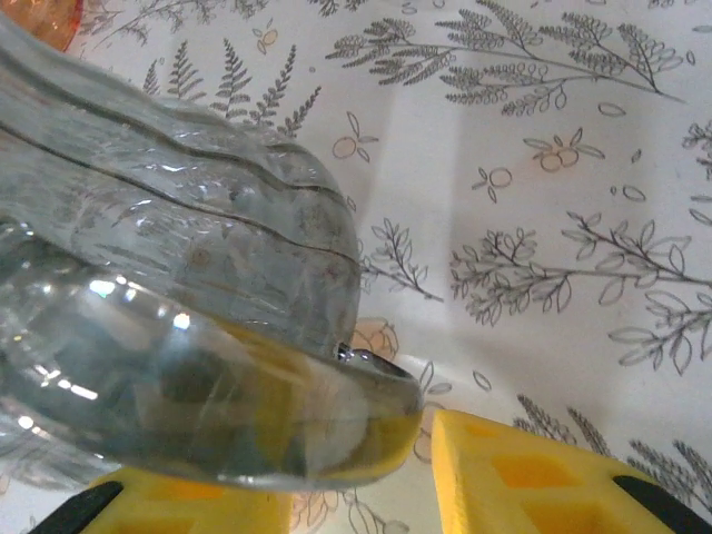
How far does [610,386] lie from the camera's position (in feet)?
0.293

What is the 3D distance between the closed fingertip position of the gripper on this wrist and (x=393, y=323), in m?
0.031

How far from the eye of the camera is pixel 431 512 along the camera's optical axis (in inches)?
3.81

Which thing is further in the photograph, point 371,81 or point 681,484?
point 371,81

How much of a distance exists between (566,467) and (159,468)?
6.4 cm

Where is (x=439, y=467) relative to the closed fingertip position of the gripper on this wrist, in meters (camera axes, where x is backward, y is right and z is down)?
(0.006, 0.015, 0.005)

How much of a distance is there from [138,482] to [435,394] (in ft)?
0.214

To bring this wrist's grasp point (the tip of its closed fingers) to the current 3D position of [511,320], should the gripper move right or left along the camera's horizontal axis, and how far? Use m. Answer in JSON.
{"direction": "right", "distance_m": 0.035}

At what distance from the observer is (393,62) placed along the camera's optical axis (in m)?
0.143

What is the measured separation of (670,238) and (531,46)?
0.067 metres

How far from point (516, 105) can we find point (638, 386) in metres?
0.077

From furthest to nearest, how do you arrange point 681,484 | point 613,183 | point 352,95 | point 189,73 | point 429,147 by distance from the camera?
point 189,73 → point 352,95 → point 429,147 → point 613,183 → point 681,484

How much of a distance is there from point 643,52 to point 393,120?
67 millimetres

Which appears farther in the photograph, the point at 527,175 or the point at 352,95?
the point at 352,95

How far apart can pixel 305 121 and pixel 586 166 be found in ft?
0.303

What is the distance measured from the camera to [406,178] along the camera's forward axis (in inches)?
5.01

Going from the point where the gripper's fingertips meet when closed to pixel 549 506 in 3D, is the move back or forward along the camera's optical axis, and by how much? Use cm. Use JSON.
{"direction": "back", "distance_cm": 3.5}

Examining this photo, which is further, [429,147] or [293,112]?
[293,112]

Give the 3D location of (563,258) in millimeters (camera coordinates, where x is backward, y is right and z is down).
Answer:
(-101, 48, -2)

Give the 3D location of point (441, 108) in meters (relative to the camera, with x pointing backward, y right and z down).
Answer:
(-0.129, 0.024, -0.047)

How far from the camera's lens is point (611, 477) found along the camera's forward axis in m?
0.063

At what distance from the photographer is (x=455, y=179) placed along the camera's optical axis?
120 mm

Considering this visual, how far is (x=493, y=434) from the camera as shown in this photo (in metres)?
0.078

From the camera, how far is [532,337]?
0.099 meters

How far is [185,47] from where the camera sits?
20.4 cm

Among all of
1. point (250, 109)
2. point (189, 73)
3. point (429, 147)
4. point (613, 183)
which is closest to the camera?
point (613, 183)

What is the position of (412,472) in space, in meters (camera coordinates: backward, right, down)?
(-0.101, 0.012, 0.048)
